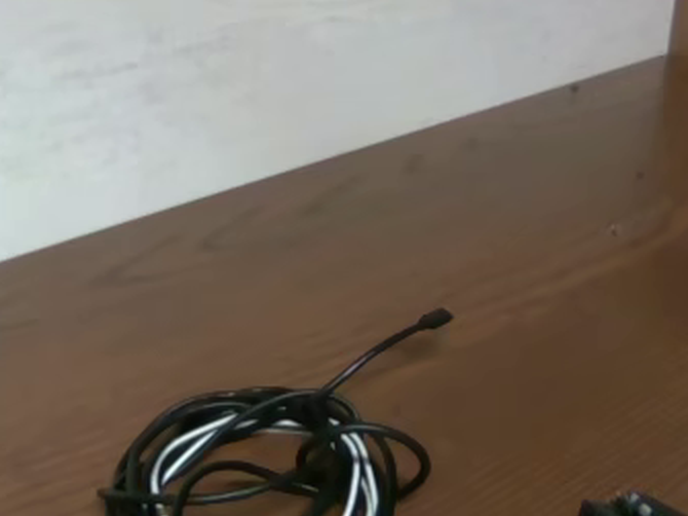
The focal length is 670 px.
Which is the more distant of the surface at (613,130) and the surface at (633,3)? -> the surface at (633,3)
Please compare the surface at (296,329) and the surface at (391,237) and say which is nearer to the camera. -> The surface at (296,329) is the nearer one.
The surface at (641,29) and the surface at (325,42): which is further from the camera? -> The surface at (641,29) is farther.
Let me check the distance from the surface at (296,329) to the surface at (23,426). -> Approximately 7.1 in.
